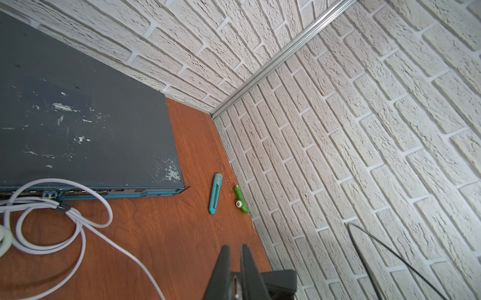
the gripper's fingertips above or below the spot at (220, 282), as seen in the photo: above
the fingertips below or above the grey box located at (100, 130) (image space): below
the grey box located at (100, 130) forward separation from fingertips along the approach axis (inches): 9.3
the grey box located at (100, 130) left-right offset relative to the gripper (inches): left: 9.9
